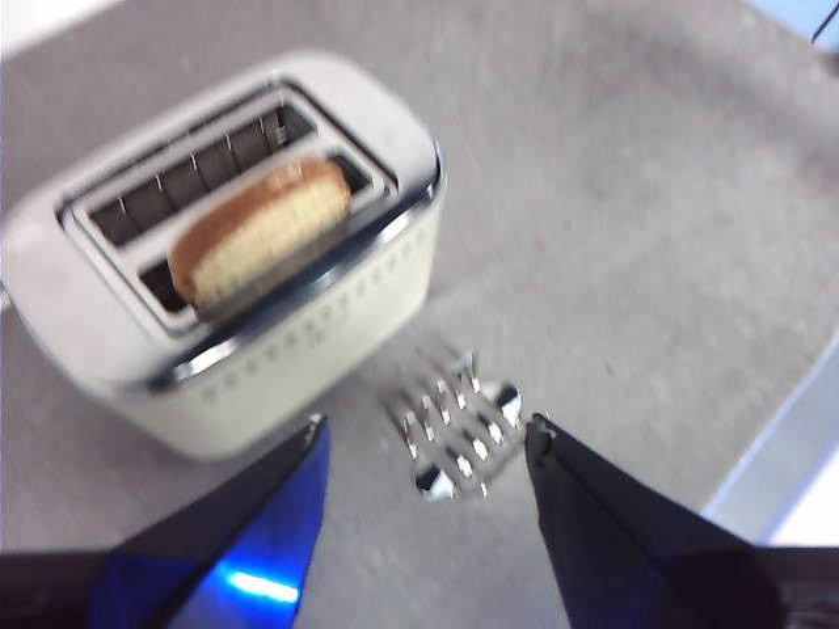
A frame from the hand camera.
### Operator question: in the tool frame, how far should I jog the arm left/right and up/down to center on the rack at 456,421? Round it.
2 centimetres to the right / 18 centimetres down

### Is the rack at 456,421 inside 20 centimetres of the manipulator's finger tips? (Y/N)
N

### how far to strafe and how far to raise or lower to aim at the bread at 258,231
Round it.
9 centimetres to the left / 0 centimetres up

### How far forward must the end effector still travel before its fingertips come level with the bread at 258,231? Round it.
19 centimetres

